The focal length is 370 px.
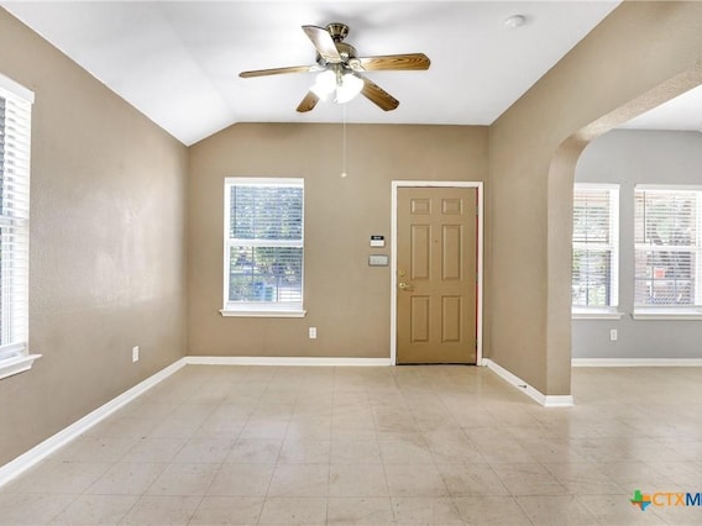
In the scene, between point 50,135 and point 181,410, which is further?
point 181,410

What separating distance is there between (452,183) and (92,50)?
3.48 metres

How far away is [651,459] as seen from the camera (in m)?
2.29

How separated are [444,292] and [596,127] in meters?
2.19

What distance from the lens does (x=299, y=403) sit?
3099 millimetres

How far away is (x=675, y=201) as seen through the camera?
449 cm

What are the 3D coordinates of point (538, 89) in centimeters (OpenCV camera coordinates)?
(162, -150, 325)

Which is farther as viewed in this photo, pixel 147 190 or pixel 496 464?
pixel 147 190

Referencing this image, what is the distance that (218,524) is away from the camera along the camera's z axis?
1650 millimetres

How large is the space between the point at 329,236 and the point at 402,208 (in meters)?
0.90

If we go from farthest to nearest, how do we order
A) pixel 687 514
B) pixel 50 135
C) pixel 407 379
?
pixel 407 379 > pixel 50 135 > pixel 687 514

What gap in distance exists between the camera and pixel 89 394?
2566 millimetres

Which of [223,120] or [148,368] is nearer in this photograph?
[148,368]

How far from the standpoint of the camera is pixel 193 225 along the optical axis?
4199 mm

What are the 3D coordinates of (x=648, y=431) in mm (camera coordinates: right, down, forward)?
(2099, 1195, 2674)

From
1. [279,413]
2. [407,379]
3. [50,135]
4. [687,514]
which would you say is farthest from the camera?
[407,379]

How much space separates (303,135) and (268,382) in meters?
2.73

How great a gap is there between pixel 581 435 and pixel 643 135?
3.71 meters

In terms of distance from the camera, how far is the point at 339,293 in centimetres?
425

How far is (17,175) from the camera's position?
2.00 m

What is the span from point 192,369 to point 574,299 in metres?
4.44

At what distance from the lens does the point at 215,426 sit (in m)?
2.62

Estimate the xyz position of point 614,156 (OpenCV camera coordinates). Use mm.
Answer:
(3062, -1242, 4384)
